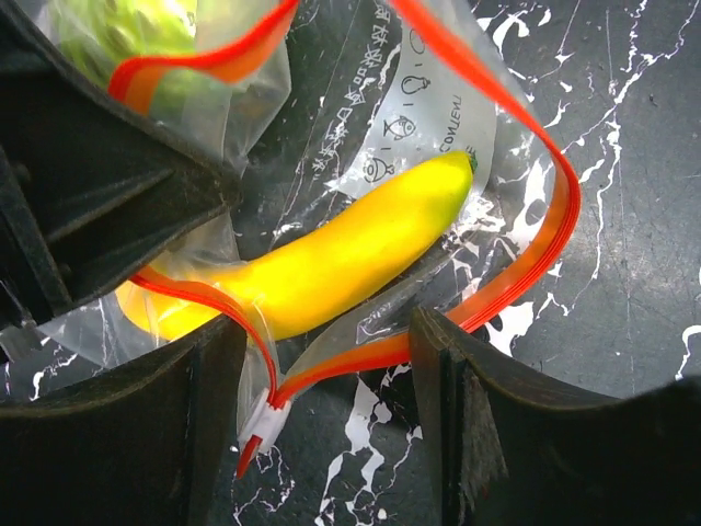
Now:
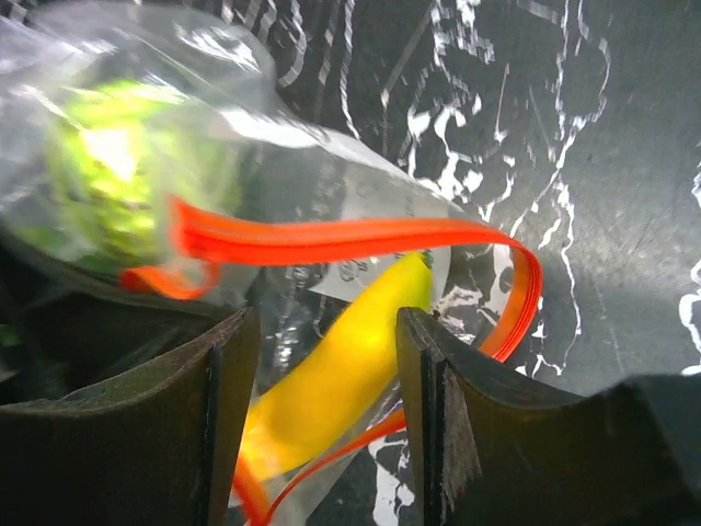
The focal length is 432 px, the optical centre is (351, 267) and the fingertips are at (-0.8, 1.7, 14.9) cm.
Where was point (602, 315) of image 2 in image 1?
[623, 261]
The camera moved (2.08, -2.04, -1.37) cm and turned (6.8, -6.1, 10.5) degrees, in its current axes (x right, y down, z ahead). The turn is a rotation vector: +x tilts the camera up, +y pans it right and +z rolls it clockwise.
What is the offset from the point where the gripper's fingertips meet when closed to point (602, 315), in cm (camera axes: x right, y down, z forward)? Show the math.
In image 1: (623, 261)
Lens distortion: small
Without the rotation = (623, 261) rotated by (-6.8, 6.1, -10.5) degrees = (690, 256)
Shift in x = 690 − 602 = 88 px
Pixels from centre = 690 − 351 = 339 px
Depth = (focal length × move right − pixels from centre × move ahead) / shift = (432 × 2.08 − 339 × (-1.37)) / 88 = (898.56 − (-464.43)) / 88 = 1362.99 / 88 = 15.5 cm
Right of the camera = (x − centre x) × depth / focal length = (602 − 351) × 15.5 / 432 = 9.0 cm
Down from the camera = (y − centre y) × depth / focal length = (315 − 267) × 15.5 / 432 = 1.7 cm
From the fingertips = (right, down, depth) − fingertips = (9.0, 1.7, 15.5) − (-0.8, 1.7, 14.9) = (9.8, 0.0, 0.6) cm
Between the fingers? no
